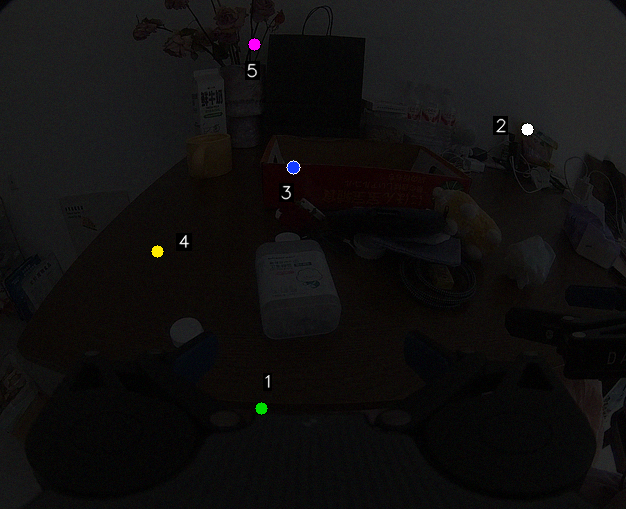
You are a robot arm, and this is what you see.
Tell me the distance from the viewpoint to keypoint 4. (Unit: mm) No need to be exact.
It's 336 mm away.
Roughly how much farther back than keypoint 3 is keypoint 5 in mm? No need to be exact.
Something like 271 mm.
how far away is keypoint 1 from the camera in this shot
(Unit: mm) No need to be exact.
Close to 188 mm.
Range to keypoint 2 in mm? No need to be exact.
747 mm, roughly.
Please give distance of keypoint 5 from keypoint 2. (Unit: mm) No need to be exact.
My estimate is 951 mm.
